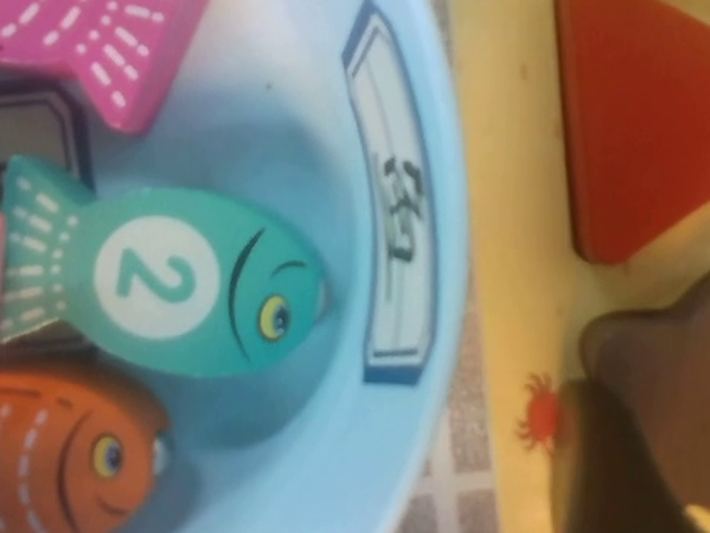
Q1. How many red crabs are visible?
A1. One.

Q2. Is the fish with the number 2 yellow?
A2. No, it's teal.

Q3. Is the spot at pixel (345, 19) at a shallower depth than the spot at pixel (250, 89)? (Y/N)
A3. Y.

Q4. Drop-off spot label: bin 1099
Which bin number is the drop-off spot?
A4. Bin 1099.

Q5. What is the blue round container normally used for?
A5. It is used for holding things, such as toy pieces.

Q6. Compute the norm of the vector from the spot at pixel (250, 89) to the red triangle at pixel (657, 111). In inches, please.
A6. Approximately 2.0 inches.

